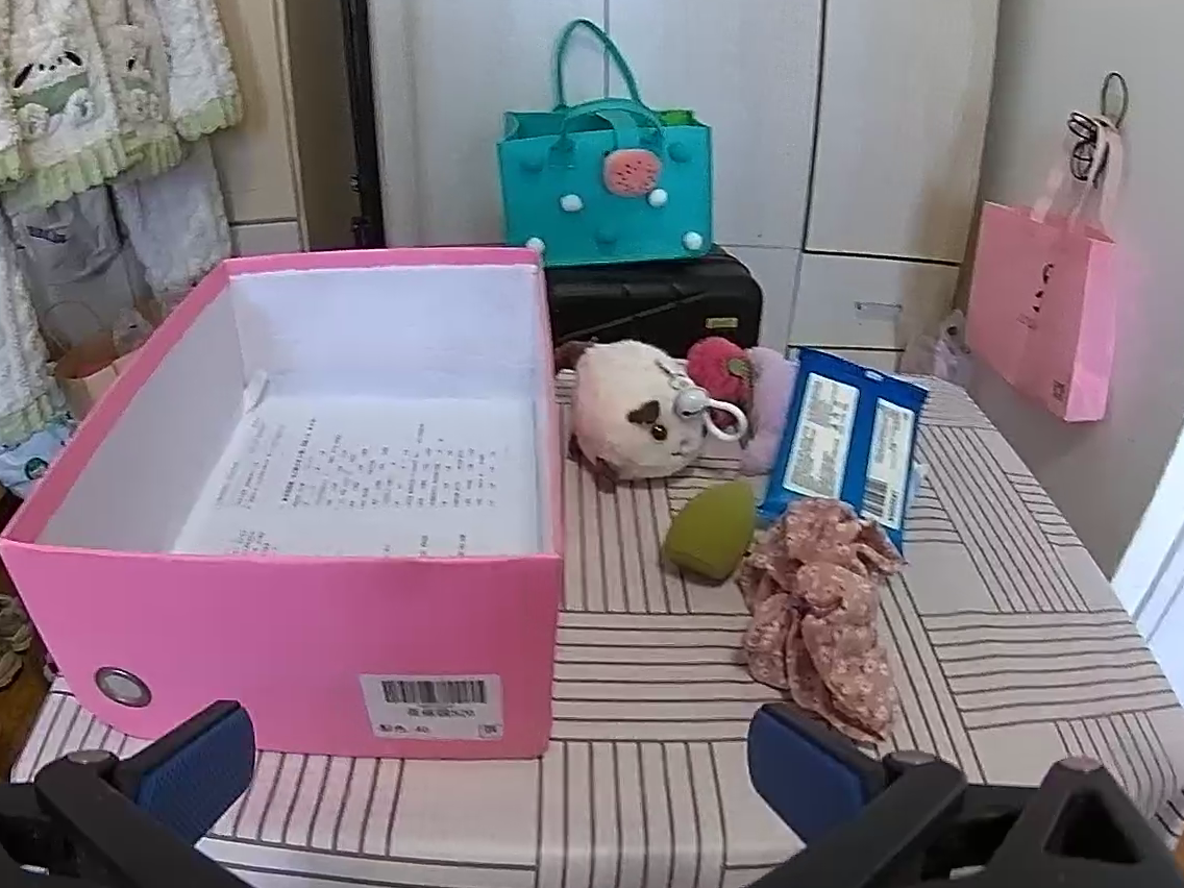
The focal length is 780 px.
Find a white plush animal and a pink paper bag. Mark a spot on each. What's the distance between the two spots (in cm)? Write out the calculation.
White plush animal: pixel (638, 410), depth ≈ 39.5 cm
Pink paper bag: pixel (1043, 273), depth ≈ 84.1 cm
Offset in the image plane ≈ 74.9 cm
Depth offset = 84.1 - 39.5 = 44.6 cm
Total distance = sqrt(offset in the image plane^2 + depth offset^2) = sqrt(74.9^2 + 44.6^2) = 87.2 cm
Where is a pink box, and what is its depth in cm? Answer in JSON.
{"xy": [302, 513], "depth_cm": 40.7}
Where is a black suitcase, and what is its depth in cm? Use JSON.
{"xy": [685, 301], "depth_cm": 99.4}
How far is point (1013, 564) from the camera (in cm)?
37.0
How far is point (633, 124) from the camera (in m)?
0.90
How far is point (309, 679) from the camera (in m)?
0.26
